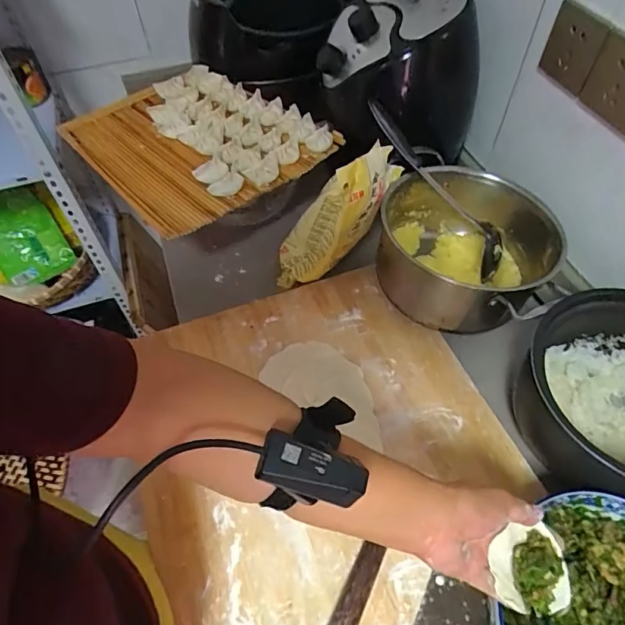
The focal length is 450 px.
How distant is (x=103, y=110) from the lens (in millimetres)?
799

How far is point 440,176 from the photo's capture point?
0.714m

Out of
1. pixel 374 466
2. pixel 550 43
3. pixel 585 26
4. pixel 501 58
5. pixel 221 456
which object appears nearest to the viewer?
pixel 221 456

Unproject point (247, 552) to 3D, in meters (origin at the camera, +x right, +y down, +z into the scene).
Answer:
(-0.072, 0.268, 0.508)

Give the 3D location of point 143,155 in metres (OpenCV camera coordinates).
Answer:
(-0.275, -0.256, 0.739)

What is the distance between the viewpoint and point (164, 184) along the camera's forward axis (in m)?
0.688

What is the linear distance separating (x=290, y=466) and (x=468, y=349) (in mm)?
499

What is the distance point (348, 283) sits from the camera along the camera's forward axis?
0.736m

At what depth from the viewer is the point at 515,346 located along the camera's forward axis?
0.683m

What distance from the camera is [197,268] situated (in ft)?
2.640

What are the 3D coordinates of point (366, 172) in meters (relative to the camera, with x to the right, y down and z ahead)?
(0.070, -0.180, 0.583)

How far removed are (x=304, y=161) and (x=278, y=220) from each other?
0.431 ft

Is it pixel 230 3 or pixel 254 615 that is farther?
pixel 230 3

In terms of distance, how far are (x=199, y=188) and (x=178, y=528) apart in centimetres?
45.7

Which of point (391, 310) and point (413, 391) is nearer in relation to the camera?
point (413, 391)

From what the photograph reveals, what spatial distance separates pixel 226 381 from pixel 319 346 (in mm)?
317

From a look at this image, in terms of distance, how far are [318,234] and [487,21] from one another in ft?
1.386

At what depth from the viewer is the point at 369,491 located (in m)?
0.338

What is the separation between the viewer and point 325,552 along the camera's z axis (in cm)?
50.3

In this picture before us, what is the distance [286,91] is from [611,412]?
724mm

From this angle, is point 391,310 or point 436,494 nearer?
point 436,494

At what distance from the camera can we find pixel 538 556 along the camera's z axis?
0.381 meters

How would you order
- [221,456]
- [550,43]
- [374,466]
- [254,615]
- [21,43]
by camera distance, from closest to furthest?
[221,456]
[374,466]
[254,615]
[550,43]
[21,43]
